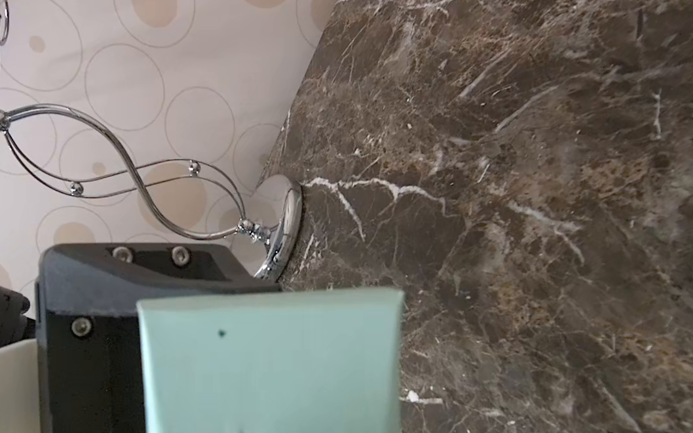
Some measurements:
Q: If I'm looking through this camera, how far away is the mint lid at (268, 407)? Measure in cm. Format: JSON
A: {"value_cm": 7.6}
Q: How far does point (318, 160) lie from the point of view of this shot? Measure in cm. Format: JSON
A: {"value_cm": 51.5}
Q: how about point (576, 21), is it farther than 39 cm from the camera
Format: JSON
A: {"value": false}
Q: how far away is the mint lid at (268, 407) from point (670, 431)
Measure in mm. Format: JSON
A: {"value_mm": 187}
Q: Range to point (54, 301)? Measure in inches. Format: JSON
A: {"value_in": 5.0}
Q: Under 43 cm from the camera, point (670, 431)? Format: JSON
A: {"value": true}
